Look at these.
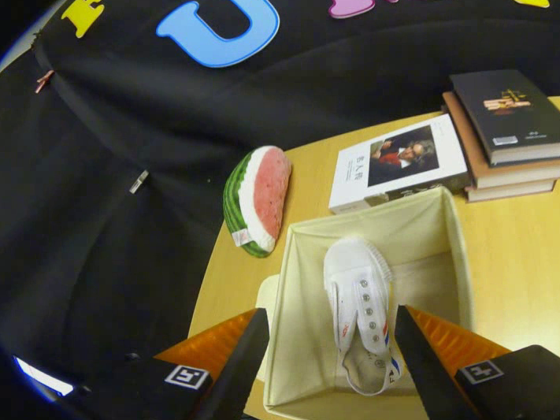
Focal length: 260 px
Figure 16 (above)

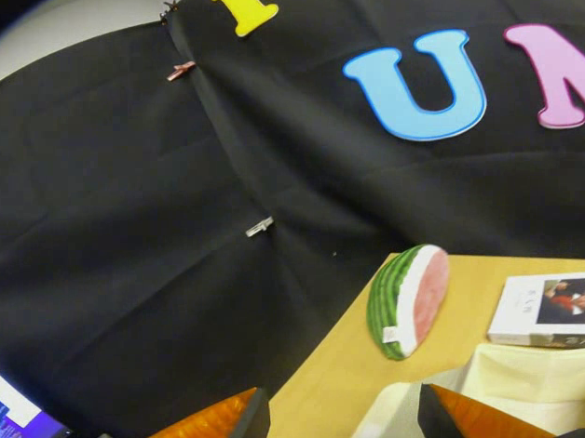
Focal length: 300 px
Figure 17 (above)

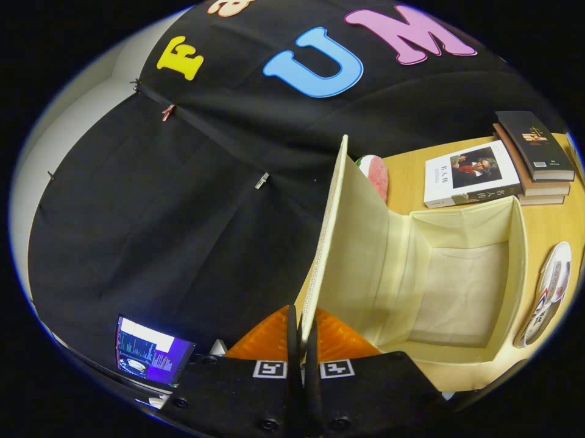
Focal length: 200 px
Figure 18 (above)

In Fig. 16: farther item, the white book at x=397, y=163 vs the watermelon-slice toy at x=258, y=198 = watermelon-slice toy
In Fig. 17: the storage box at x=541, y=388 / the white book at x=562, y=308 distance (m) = 0.20
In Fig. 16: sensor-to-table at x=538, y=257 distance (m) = 0.23
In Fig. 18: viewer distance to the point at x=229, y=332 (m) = 0.87
